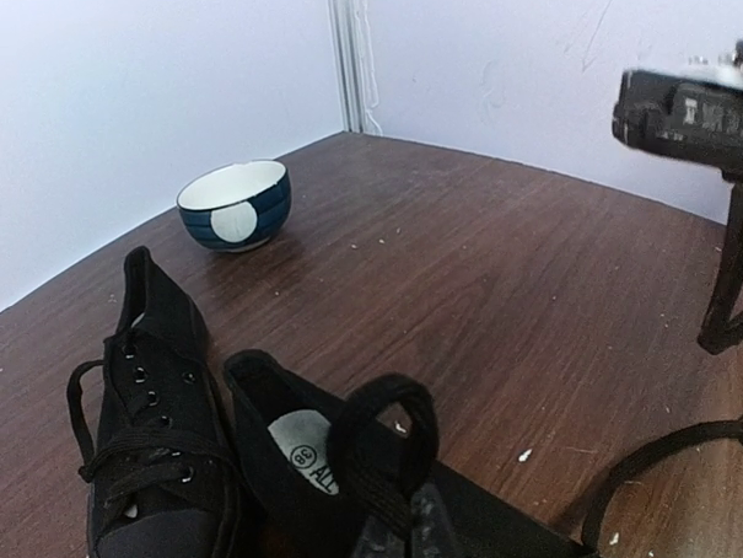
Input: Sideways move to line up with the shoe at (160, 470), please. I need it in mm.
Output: 107 mm left
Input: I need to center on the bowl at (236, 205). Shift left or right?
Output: Left
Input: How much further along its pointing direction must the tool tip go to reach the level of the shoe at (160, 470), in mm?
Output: Roughly 36 mm
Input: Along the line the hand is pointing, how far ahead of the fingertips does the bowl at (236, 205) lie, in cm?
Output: Roughly 25.9 cm
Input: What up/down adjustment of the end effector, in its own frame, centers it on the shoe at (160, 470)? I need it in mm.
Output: 45 mm down
